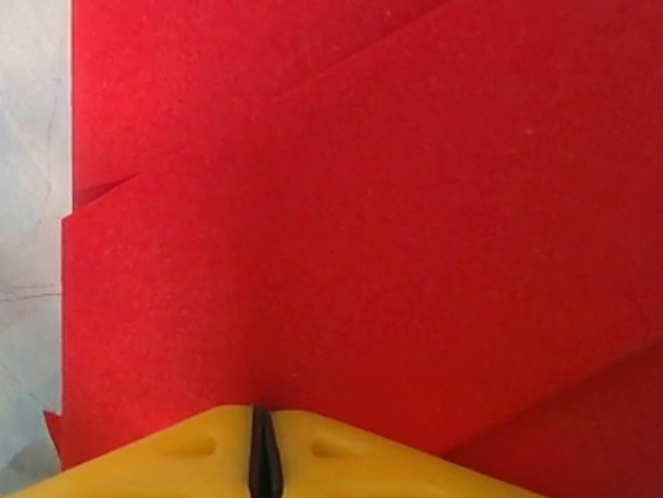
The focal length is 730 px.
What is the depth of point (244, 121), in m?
0.074
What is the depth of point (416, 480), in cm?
6.9
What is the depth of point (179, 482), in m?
0.069
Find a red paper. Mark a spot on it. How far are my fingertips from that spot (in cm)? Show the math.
Where the fingertips would meet: at (268, 443), depth: about 9.3 cm
Red paper: at (582, 157), depth: about 5.5 cm
Forward = object depth - fingertip depth = 5.5 - 9.3 = -3.8 cm
Right of the fingertips: about 2.3 cm
Down from the fingertips: about -3.6 cm
Total distance = sqrt(forward^2 + right^2 + down^2) = sqrt((-3.8)^2 + 2.3^2 + (-3.6)^2) = 5.7 cm
